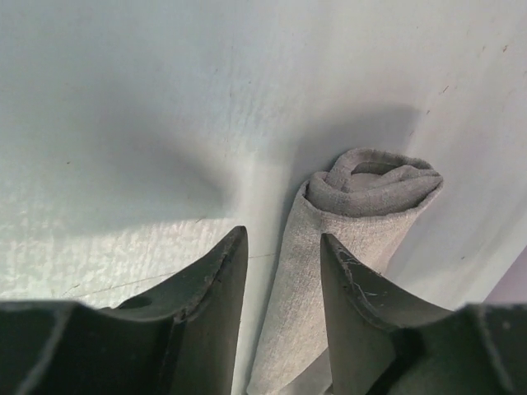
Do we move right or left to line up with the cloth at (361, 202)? Right.
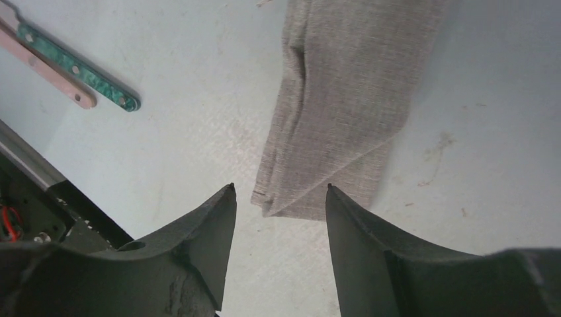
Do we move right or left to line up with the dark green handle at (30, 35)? Left.
